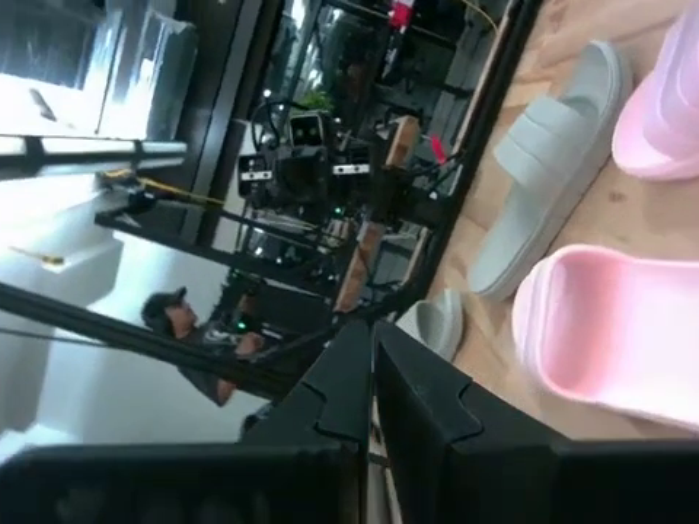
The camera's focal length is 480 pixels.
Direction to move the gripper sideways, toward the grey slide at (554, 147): right.
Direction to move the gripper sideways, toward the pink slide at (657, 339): right.
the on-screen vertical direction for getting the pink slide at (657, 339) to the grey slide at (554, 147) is up
